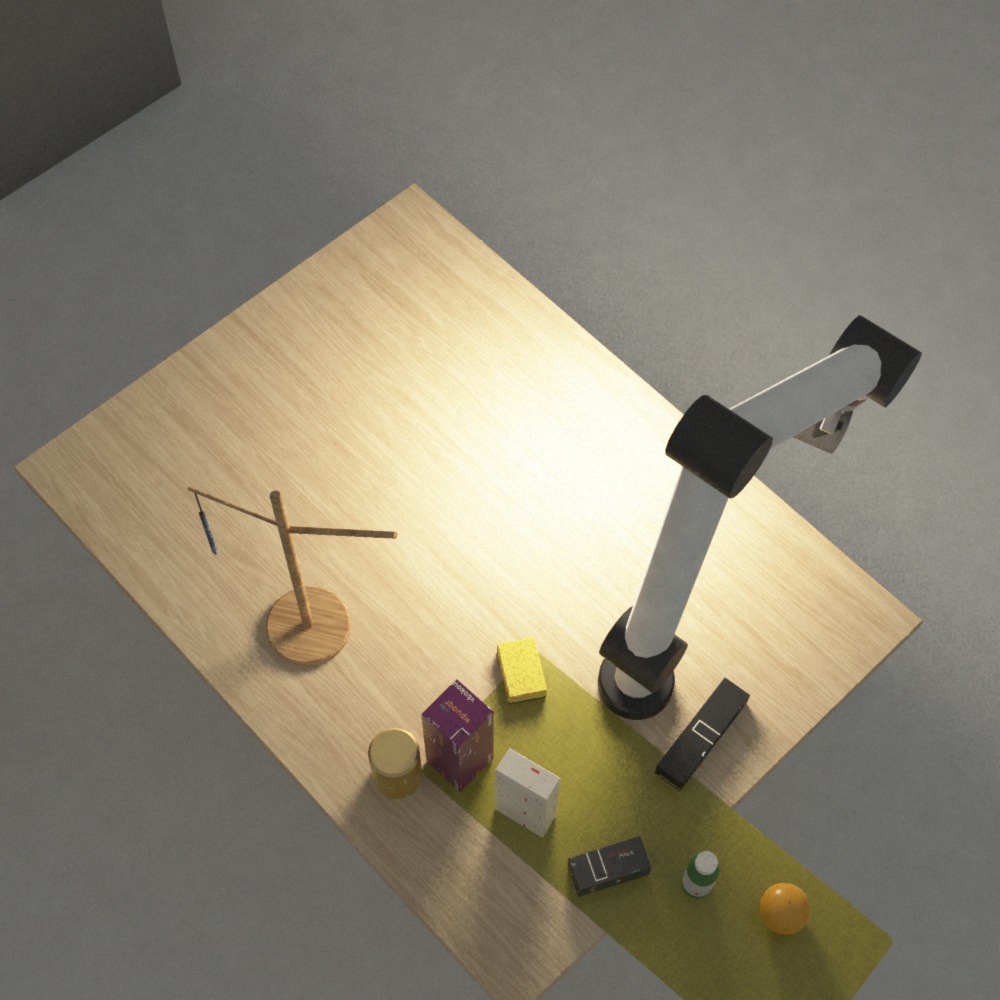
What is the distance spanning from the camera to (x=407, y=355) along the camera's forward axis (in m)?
2.653

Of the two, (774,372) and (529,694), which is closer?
(529,694)

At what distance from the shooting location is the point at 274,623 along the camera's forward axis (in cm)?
239.6

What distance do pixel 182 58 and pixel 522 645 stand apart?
2140mm

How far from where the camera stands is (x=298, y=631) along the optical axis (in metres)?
2.389

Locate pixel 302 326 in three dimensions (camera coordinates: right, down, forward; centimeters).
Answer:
(-34.5, -30.3, 268.1)

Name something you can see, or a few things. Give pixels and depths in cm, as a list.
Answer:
- bottle [700, 875]: 212.6 cm

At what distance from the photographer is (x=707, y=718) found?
7.552 feet

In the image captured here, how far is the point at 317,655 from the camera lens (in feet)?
7.777

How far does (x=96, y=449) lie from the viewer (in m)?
2.559

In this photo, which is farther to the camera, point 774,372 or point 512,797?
point 774,372

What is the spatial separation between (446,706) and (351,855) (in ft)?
2.807

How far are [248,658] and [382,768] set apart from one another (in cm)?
32.8

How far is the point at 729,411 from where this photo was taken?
1.840m

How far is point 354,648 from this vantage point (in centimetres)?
239.2

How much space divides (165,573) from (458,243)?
0.806m

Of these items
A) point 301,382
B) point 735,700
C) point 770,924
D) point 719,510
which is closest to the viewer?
point 719,510

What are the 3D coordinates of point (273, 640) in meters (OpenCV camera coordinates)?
(-0.352, 0.218, 2.382)
